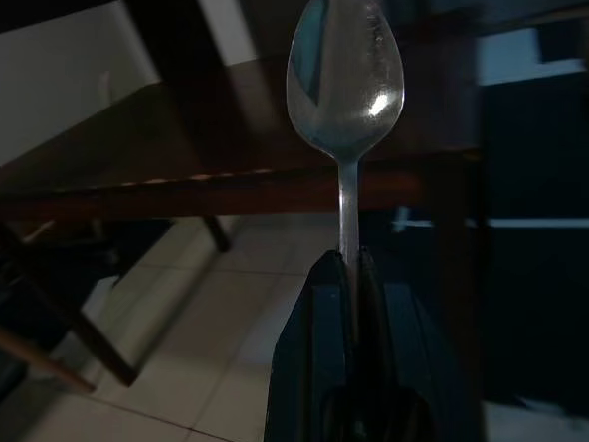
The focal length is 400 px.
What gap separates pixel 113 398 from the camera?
1.116 metres

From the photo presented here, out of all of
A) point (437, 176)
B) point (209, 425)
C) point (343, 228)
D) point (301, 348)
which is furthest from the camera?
point (209, 425)

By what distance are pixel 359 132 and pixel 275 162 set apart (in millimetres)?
320

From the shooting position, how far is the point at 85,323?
3.385ft

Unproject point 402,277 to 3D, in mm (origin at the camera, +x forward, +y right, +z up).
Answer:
(86, 23, -12)

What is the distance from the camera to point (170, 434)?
0.967m

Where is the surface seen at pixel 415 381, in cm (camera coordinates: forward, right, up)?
(6.7, 2.0, -2.7)

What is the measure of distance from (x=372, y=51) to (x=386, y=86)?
0.038 ft

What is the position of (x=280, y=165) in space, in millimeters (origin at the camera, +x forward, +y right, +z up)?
(426, -15, 59)

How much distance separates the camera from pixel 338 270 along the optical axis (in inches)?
3.51

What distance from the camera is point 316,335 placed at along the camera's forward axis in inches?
2.87

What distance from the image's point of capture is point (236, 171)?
455mm

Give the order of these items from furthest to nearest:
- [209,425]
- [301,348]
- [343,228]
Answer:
[209,425]
[343,228]
[301,348]

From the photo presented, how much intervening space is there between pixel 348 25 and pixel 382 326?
90 mm

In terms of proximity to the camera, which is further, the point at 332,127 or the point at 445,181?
the point at 445,181

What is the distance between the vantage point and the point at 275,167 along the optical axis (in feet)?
1.407

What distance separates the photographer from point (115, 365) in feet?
3.614

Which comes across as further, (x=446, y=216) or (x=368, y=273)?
(x=446, y=216)

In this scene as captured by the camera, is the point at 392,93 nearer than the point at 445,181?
Yes

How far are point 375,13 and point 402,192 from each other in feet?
0.887

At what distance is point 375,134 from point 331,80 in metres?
0.021

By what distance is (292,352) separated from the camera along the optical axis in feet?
0.239

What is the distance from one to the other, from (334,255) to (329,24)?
71 mm
